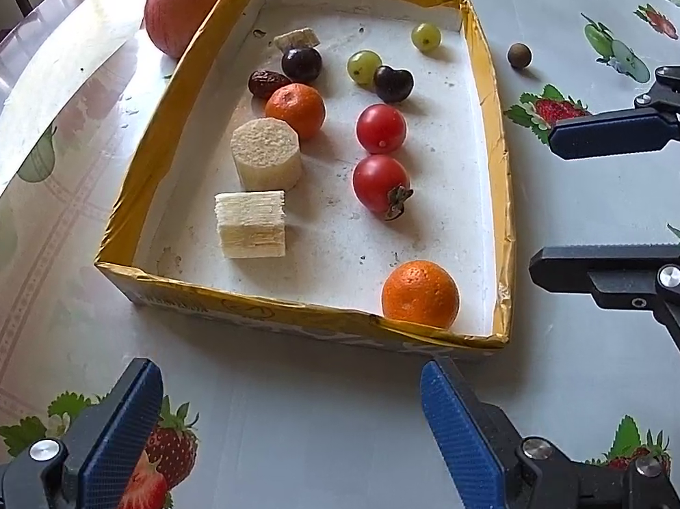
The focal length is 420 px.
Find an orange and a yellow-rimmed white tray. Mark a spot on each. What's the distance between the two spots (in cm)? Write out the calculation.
Orange: at (419, 290), depth: about 17.2 cm
Yellow-rimmed white tray: at (161, 253), depth: about 22.3 cm
Gap in the image plane: about 12.6 cm
Depth gap = 22.3 - 17.2 = 5.1 cm
Straight-line distance = sqrt(gap in the image plane^2 + depth gap^2) = sqrt(12.6^2 + 5.1^2) = 13.6 cm
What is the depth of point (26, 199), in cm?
19.4
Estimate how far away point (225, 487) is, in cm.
16.9
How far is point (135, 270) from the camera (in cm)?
17.0
